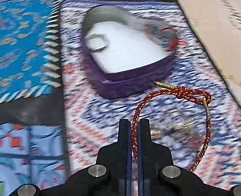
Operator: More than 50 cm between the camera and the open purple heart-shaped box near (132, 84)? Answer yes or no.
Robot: no
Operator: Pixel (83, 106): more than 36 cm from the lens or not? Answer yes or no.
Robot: no
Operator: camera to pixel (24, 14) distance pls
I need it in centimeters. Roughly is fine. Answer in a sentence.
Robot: In camera coordinates, pixel (24, 14) has a depth of 28 cm.
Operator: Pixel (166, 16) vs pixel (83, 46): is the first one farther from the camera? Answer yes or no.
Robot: yes
